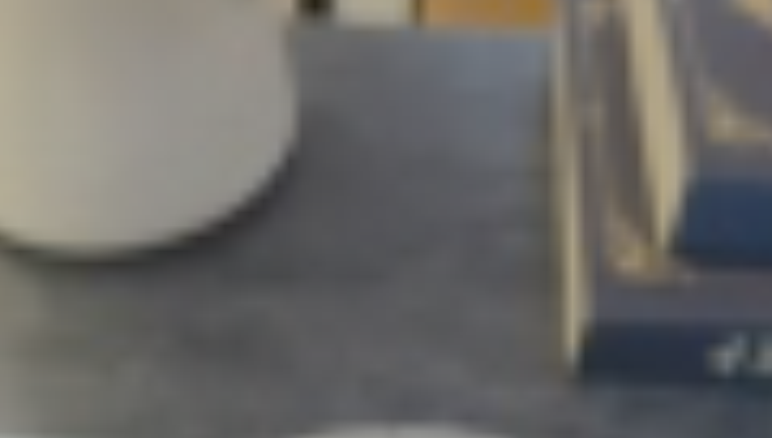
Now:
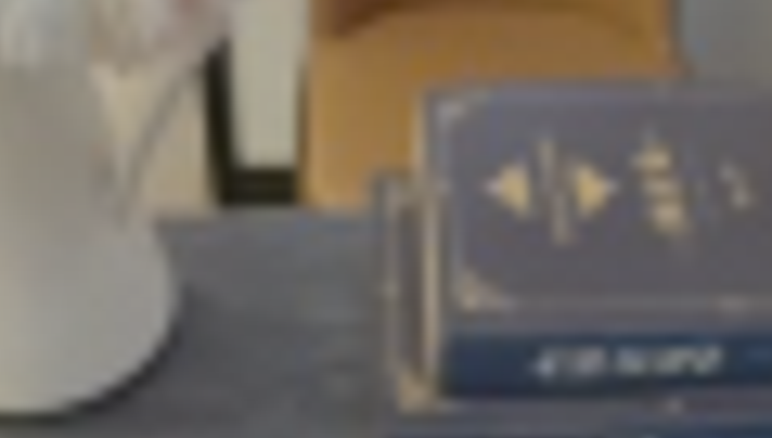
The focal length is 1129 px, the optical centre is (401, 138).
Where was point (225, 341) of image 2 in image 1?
[359, 177]
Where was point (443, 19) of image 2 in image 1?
out of view
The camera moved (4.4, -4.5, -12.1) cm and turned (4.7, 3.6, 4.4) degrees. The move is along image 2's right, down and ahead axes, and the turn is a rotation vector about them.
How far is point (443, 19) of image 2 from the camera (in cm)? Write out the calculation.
Match in image 1: out of view, so can't triangulate
Estimated depth ≈ 129.0 cm
